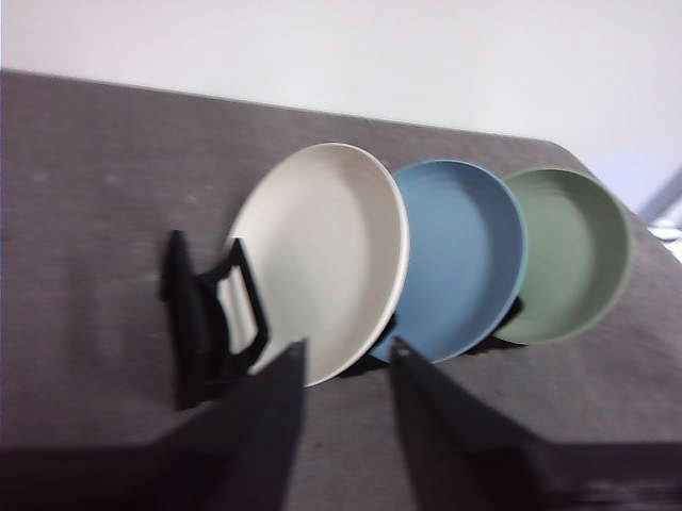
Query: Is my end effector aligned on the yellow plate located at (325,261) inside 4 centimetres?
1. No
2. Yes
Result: 1. No
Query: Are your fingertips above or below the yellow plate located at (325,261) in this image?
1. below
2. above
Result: 1. below
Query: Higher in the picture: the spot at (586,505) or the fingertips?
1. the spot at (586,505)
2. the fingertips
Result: 2. the fingertips
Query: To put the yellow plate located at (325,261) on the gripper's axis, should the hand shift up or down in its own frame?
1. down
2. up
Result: 1. down
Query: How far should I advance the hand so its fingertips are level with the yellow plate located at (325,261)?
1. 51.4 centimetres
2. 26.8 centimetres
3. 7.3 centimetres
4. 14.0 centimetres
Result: 2. 26.8 centimetres
